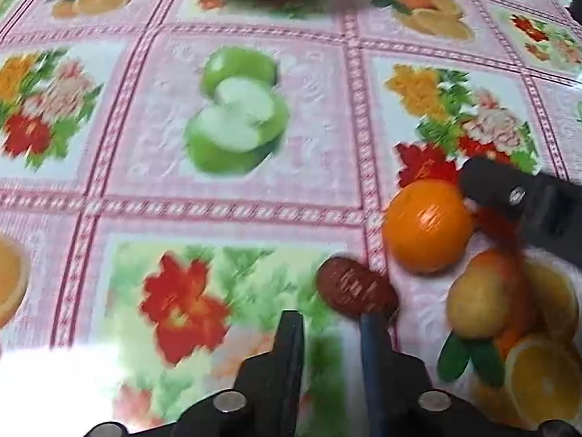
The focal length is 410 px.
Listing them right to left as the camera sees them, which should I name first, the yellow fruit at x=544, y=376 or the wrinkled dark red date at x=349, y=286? The yellow fruit.
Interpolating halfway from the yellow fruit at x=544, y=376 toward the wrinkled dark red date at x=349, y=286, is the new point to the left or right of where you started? Left.
